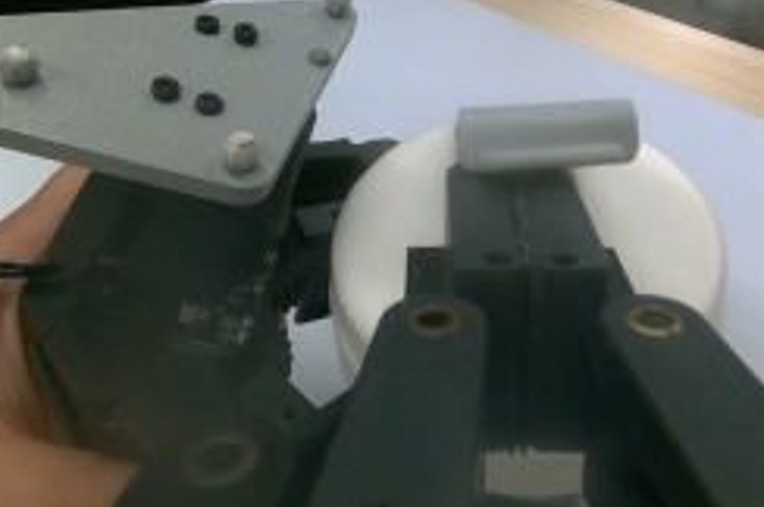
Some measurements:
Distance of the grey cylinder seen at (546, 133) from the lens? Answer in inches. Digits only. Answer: 3.9
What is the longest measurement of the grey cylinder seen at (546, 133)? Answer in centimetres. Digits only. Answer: 2.7
